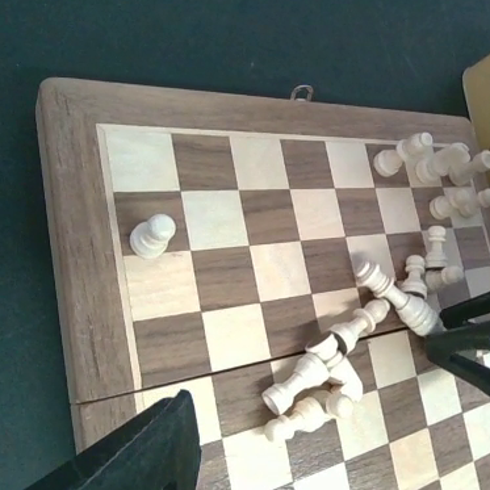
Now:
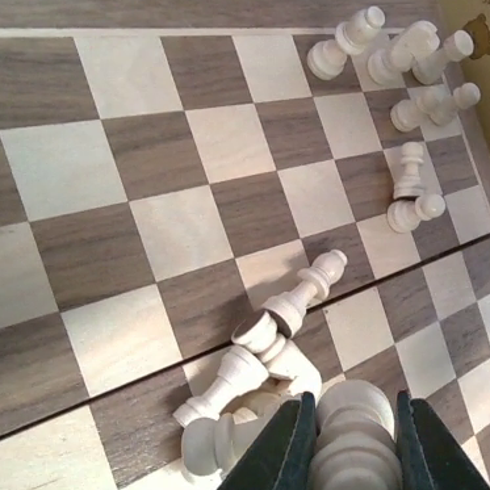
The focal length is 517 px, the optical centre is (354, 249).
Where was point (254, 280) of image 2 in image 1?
[323, 311]
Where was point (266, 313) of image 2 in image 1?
[331, 334]
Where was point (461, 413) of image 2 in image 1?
[463, 441]
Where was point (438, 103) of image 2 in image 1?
[465, 200]
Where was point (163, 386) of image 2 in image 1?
[257, 373]
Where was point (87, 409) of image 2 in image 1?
[209, 378]
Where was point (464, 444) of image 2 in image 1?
[463, 467]
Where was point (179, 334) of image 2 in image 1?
[270, 340]
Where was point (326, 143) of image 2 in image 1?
[381, 222]
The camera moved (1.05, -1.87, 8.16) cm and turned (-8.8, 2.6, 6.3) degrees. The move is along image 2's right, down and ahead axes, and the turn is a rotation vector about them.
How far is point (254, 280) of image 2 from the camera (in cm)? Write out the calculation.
In image 1: (323, 311)
Lens distortion: small
Corrected for the turn = (323, 311) rotated by (8.8, -2.6, -6.3) degrees = (302, 236)
Disparity in x = 302 - 254 = 48 px
Pixels from centre = 302 - 354 = -52 px
Depth = (focal length * move right - pixels from centre * move ahead) / disparity = (517 * 1.05 - (-52) * 8.16) / 48 = (542.85 - (-424.32)) / 48 = 967.17 / 48 = 20.1 cm
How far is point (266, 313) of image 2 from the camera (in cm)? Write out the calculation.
In image 1: (331, 334)
Lens distortion: small
Corrected for the turn = (331, 334) rotated by (8.8, -2.6, -6.3) degrees = (313, 257)
Disparity in y = 257 - 313 = -56 px
Pixels from centre = 257 - 249 = 8 px
Depth = (focal length * move down - pixels from centre * move ahead) / disparity = (517 * (-1.87) - 8 * 8.16) / (-56) = (-966.79 - 65.28) / (-56) = -1032.07 / (-56) = 18.4 cm
